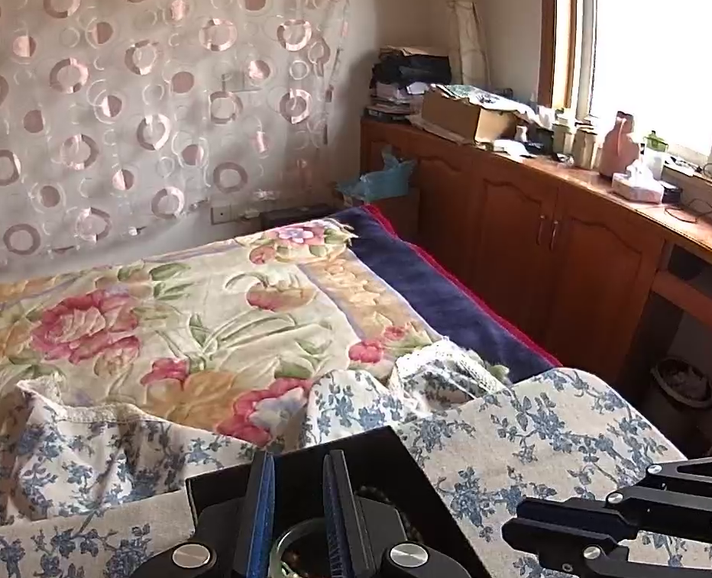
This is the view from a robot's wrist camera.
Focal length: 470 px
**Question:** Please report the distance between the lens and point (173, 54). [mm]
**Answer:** 1627 millimeters

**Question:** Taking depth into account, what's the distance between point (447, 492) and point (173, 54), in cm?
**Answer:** 189.0 centimeters

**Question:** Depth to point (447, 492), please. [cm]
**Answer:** 30.2 centimeters

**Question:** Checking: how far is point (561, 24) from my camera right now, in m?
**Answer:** 1.583 meters

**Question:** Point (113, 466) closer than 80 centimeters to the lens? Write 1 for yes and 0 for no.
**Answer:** 1

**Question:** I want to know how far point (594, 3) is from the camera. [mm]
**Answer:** 1497 millimeters

